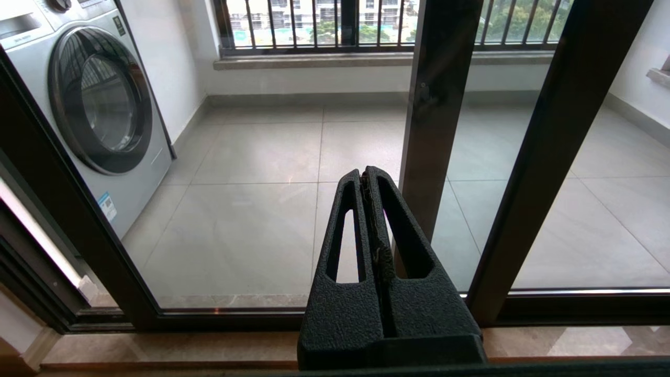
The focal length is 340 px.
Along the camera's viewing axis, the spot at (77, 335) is 103 centimetres out.
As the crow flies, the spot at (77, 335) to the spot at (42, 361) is 9 centimetres.
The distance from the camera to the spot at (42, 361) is 95 centimetres.
